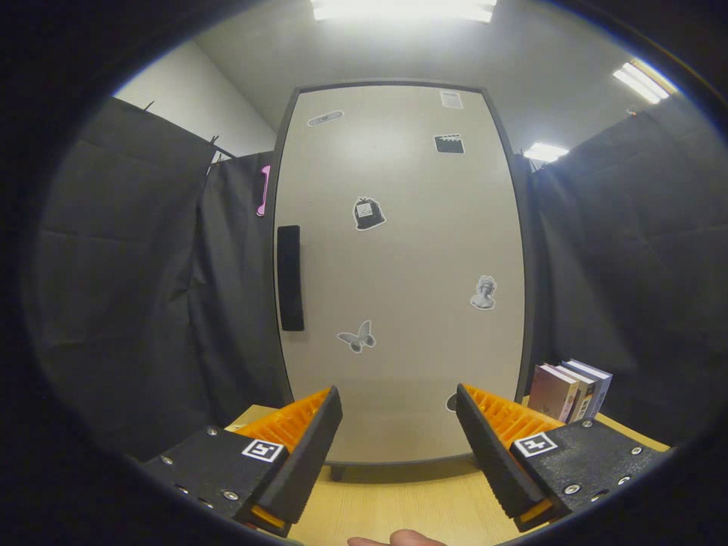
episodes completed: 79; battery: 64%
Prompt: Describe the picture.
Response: A two-jawed gripper faces a closed, light-coloured door or panel with stickers on it, with dark curtains on both sides and some books at the right.

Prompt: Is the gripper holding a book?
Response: No, the gripper isn't holding a book.

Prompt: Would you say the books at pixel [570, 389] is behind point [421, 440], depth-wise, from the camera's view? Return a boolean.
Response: true

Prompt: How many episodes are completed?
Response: 79 episodes are completed.

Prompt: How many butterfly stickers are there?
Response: There is one butterfly sticker.

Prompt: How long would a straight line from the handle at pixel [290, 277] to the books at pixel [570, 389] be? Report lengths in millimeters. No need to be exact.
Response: 670 mm

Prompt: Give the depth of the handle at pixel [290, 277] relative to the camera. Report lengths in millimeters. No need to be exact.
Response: 302 mm

